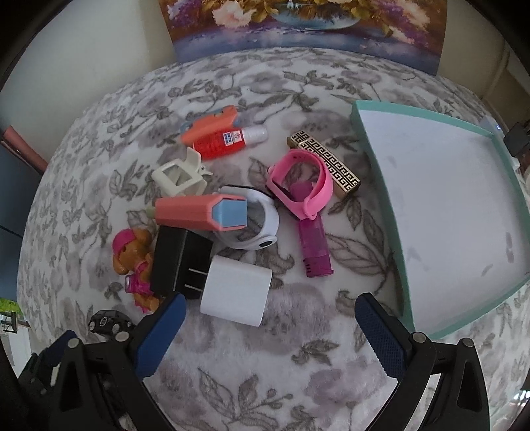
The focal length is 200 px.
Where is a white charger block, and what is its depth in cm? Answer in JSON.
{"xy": [236, 287], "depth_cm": 12.8}
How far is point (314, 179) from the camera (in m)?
0.179
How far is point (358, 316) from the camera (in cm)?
9.6
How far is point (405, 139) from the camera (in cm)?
17.8
